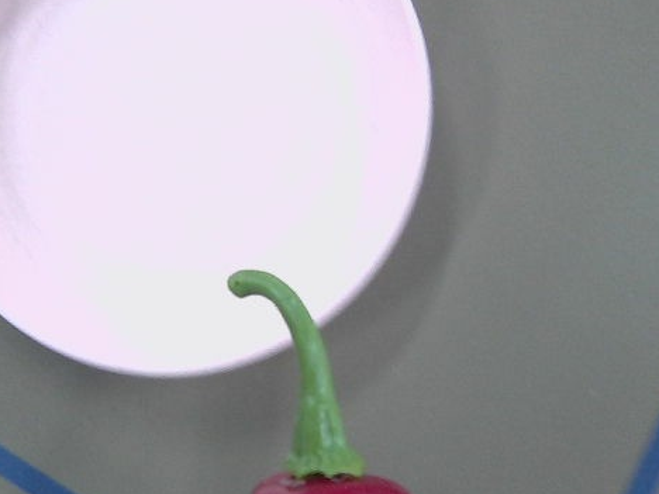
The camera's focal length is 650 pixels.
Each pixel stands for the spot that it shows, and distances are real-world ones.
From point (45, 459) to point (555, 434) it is 20.2 cm.
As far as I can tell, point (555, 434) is 25.6 cm from the camera.
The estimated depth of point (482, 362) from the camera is 26.0 cm.
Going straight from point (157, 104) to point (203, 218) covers 5.2 cm.
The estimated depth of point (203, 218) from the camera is 26.4 cm.
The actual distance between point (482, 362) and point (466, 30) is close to 13.6 cm.
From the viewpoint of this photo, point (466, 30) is 27.6 cm away.
